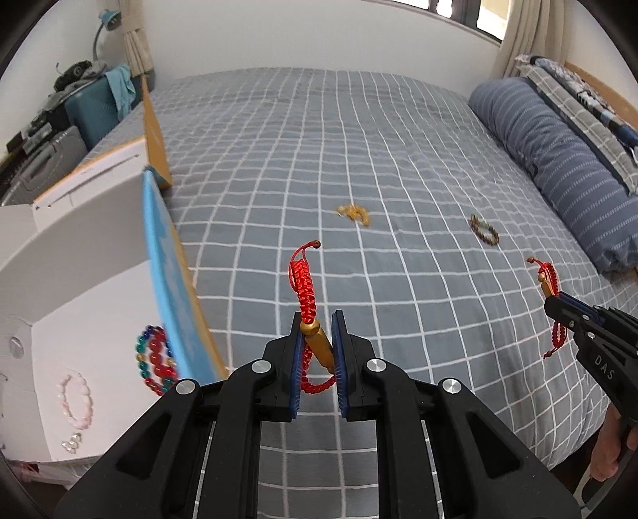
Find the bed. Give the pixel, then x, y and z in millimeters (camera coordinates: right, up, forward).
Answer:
(359,140), at (99, 284, 517)

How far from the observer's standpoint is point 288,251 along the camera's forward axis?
293 mm

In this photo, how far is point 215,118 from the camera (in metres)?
0.590

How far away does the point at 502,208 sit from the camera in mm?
397

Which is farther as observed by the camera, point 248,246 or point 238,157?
point 238,157

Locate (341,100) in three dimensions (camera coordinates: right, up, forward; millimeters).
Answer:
(84, 541, 688)

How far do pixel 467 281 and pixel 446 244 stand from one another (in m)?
0.064

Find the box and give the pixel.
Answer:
(80, 304)

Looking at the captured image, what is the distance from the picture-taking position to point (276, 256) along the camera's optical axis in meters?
0.286

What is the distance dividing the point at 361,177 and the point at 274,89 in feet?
1.942

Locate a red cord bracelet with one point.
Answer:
[306,290]

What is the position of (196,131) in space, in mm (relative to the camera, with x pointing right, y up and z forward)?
(-324, 352, 536)

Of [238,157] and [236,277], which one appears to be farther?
[238,157]

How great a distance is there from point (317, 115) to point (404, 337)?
0.615 metres

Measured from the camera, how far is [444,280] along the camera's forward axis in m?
0.277

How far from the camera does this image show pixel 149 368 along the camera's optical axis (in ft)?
0.623

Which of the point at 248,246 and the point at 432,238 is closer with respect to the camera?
the point at 248,246

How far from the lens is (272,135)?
512 mm

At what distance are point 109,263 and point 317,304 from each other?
0.268 metres

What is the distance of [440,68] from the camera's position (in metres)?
0.754
